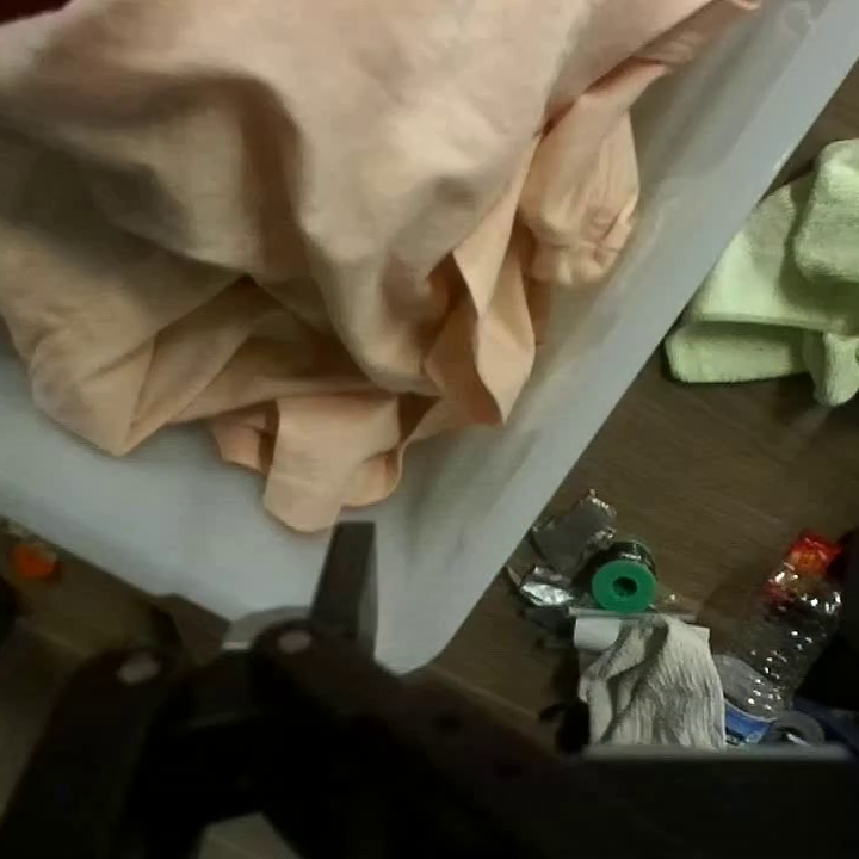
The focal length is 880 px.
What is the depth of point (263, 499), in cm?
34.6
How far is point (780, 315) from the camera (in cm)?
57.1
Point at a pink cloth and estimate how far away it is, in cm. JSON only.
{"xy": [288, 195], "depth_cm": 24.0}
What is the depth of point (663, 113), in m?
0.304
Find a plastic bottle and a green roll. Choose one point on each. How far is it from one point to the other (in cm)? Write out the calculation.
Plastic bottle: pixel (792, 622), depth ≈ 66.0 cm
Green roll: pixel (622, 586), depth ≈ 68.3 cm
Gap across the image ≈ 12.6 cm
Depth gap = 68.3 - 66.0 = 2.3 cm
Distance = sqrt(gap across the image^2 + depth gap^2) = sqrt(12.6^2 + 2.3^2) = 12.8 cm
